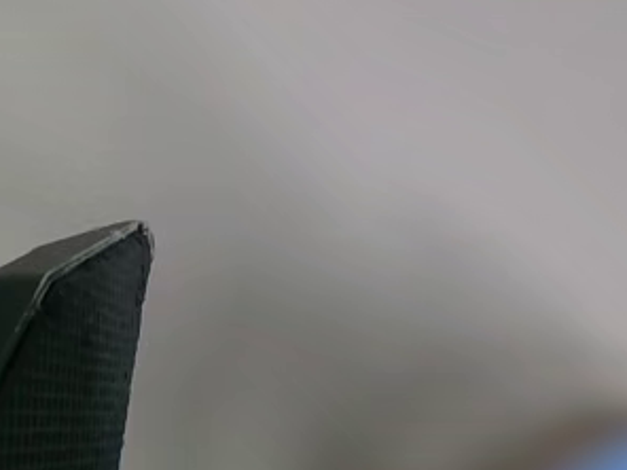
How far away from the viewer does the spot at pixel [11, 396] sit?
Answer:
6.7 centimetres.
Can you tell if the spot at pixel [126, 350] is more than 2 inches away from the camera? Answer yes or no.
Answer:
Yes.
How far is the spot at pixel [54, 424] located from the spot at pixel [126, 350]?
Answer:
2.0 centimetres.
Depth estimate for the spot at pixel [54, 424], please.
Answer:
7.4 centimetres.
